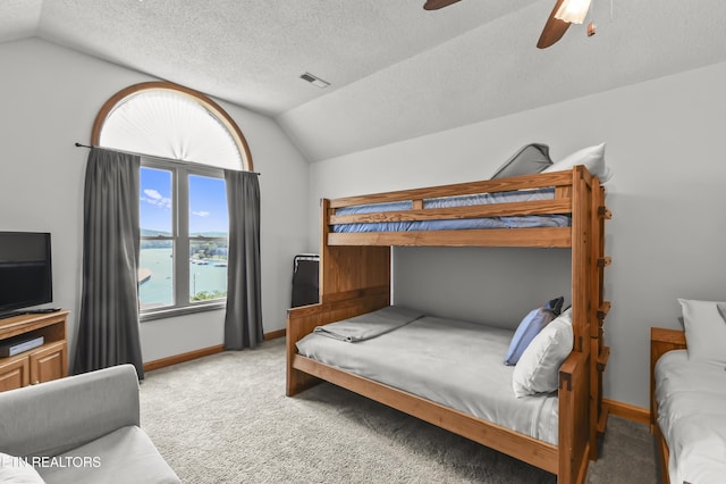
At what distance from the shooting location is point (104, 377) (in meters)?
1.48

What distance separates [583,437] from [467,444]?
2.08ft

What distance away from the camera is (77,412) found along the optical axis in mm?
1364

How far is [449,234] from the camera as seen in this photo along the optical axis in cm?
218

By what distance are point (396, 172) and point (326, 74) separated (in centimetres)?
126

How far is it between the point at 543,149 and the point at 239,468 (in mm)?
2634

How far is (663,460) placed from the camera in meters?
1.67

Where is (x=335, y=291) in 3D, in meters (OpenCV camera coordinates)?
(-0.25, 0.45, 3.04)

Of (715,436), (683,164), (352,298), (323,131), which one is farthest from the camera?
(323,131)

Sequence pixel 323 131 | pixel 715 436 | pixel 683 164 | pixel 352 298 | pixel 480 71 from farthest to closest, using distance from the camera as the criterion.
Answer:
pixel 323 131, pixel 352 298, pixel 480 71, pixel 683 164, pixel 715 436

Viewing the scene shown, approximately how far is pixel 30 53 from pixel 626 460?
4862 millimetres

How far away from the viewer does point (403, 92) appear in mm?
3160

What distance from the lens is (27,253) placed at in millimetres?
2344

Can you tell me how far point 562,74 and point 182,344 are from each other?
13.7ft

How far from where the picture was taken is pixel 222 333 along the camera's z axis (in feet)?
12.3

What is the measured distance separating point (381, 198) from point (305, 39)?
1.33 metres

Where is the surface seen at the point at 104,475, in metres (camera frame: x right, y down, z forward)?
(-0.90, 0.82, 1.17)

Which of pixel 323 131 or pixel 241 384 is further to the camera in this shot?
pixel 323 131

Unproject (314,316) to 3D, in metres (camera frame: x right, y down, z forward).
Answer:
(-0.41, 0.63, 2.84)

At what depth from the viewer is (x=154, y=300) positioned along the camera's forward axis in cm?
333

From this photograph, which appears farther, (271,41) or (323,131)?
(323,131)

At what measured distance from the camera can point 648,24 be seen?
6.73ft

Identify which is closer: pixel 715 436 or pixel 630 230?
pixel 715 436
